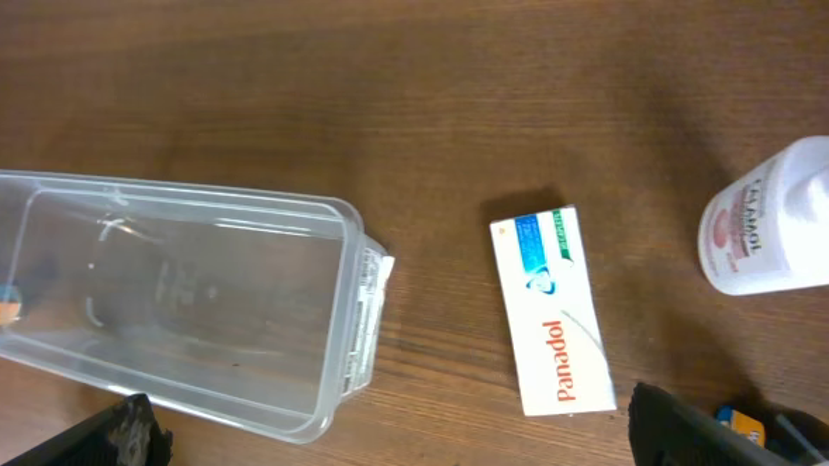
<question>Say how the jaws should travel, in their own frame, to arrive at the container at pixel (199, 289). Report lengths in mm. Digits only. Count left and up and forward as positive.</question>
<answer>(153, -121, 271)</answer>
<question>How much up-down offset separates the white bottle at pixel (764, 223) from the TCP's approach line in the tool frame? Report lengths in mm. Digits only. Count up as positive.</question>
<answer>1</answer>
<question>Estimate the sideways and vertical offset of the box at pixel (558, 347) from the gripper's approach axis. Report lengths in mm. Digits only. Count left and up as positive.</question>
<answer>(-108, -93)</answer>
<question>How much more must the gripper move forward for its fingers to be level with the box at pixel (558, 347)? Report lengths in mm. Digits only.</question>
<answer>153</answer>
